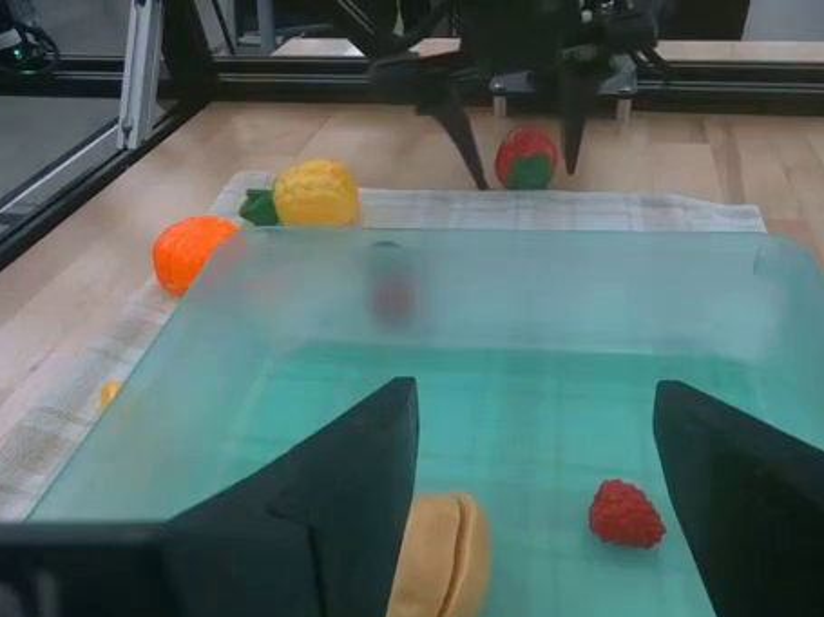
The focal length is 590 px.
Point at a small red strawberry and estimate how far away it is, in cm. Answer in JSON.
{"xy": [625, 516], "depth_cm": 21.1}
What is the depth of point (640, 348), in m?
0.29
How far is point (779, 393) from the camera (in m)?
0.26
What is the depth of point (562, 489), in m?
0.24
